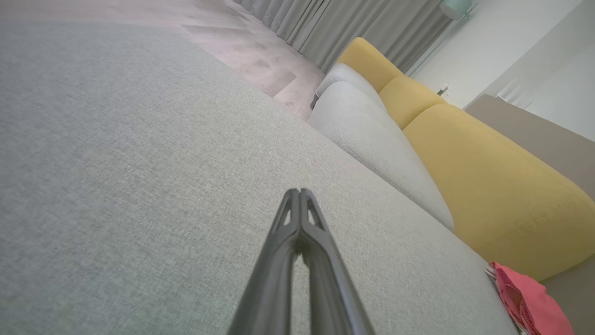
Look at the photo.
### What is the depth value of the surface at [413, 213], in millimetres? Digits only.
421

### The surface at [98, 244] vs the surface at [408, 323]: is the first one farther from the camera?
No

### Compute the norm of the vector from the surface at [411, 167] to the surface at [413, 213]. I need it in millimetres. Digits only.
410

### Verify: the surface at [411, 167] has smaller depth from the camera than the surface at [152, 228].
No

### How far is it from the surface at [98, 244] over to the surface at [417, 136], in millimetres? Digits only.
1576

